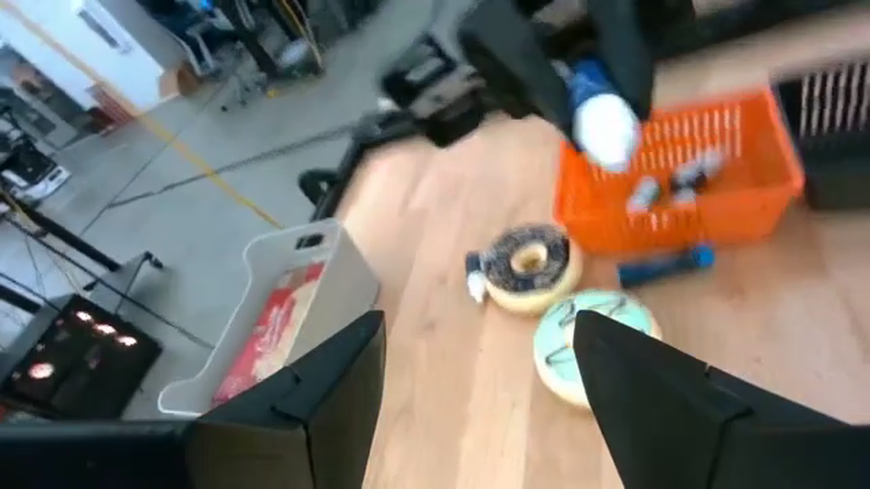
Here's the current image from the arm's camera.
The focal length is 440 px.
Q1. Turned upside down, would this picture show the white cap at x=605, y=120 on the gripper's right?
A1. no

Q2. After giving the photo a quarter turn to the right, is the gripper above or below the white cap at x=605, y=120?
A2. above

